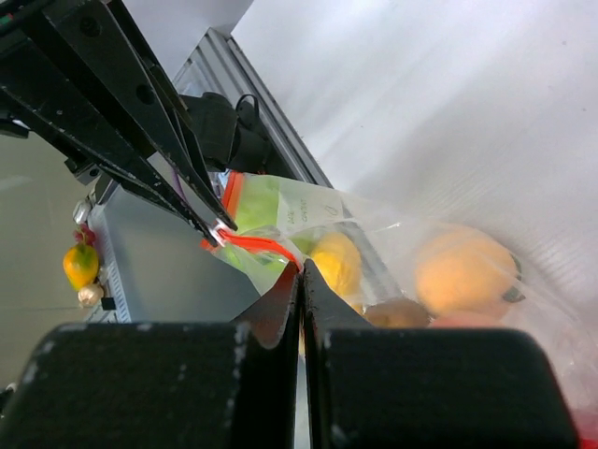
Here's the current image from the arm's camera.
Input: How much farther off is point [89, 239] than point [92, 433]?
Output: ~28.2 inches
Input: Quick check: how far is point [92, 433] from point [89, 239]?
Output: ~32.8 inches
Input: farther from camera: point [400, 278] or point [156, 316]?
Output: point [156, 316]
Input: Is point [153, 174] more than 16 inches from where the picture was taken? Reply YES or NO.
Output: NO
Input: What is the distance between the camera and point [427, 236]?
Output: ~14.3 inches
Input: How much is the distance from point [531, 217] to point [156, 316]?
Output: ~23.2 inches
Input: Length of the straight line joining point [153, 174] and point [400, 278]?
Output: ~9.8 inches
Input: the depth at point [531, 217]?
Output: ~13.3 inches
